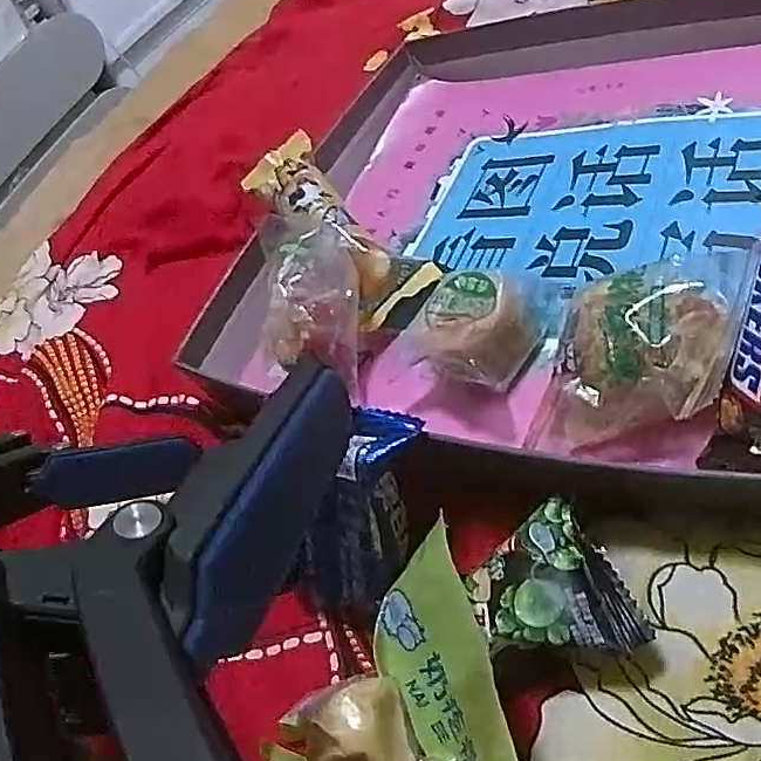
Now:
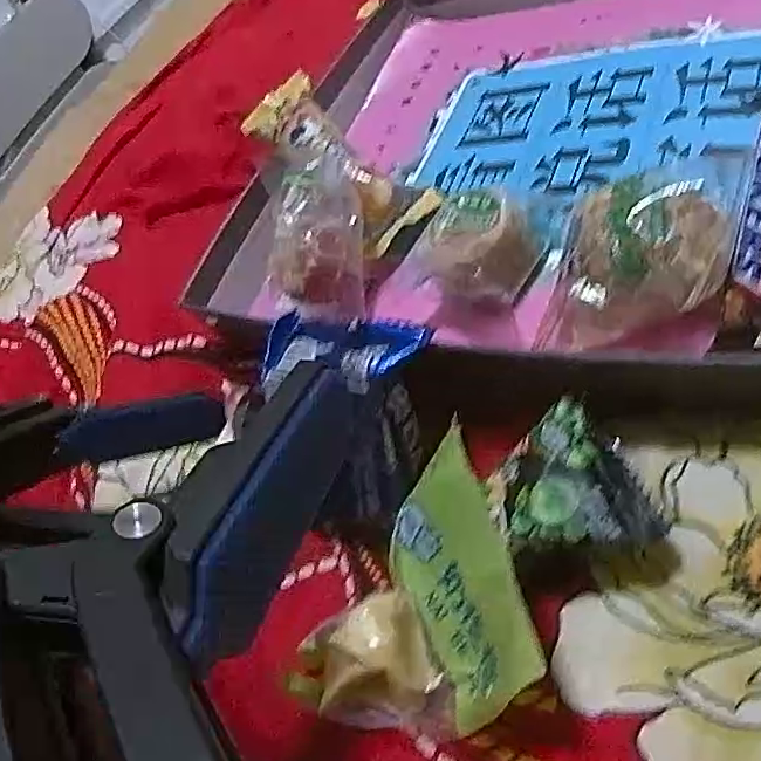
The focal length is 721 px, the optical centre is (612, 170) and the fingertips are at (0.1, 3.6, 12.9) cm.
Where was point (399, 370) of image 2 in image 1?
[388, 460]
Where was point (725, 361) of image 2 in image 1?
[717, 473]
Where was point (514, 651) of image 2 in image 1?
[493, 746]
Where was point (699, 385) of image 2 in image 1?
[690, 492]
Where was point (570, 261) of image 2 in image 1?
[565, 357]
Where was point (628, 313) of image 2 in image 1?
[622, 412]
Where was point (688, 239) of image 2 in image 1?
[687, 340]
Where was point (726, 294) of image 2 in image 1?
[723, 400]
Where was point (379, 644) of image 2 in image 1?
[360, 727]
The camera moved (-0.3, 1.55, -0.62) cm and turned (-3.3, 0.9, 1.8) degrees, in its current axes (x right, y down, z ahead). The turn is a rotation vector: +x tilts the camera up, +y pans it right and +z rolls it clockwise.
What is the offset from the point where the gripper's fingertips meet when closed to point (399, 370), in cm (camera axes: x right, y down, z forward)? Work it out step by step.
Same point in image 1: (388, 460)
Lens distortion: too large to triangulate
Estimated depth: about 19.2 cm
Right of the camera: about -6.0 cm
Down from the camera: about 5.6 cm
From the fingertips = (right, down, depth) - fingertips = (-6.0, 5.6, 19.2) - (0.1, 3.6, 12.9) = (-6.1, 2.0, 6.3) cm
If I closed now, would that point be between the fingertips? no
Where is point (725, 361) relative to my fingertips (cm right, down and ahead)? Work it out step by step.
Same point in image 1: (717, 473)
Lens distortion: too large to triangulate
Estimated depth: about 16.4 cm
Right of the camera: about 2.7 cm
Down from the camera: about 4.5 cm
From the fingertips = (right, down, depth) - fingertips = (2.7, 4.5, 16.4) - (0.1, 3.6, 12.9) = (2.6, 0.9, 3.5) cm
If I closed now, would that point be between the fingertips? no
